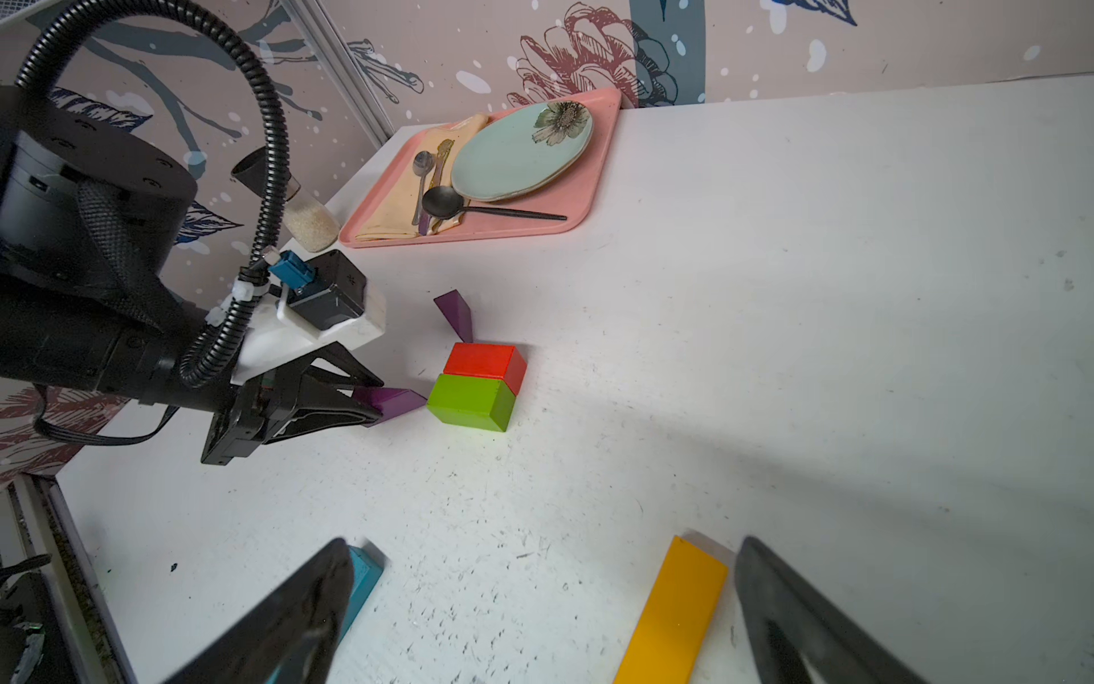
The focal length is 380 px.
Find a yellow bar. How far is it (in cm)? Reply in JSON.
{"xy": [666, 642], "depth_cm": 19.0}
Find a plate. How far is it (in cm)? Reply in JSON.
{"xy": [530, 146], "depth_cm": 52.2}
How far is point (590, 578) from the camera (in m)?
0.23
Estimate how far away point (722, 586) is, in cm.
19.6
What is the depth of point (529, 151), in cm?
51.6
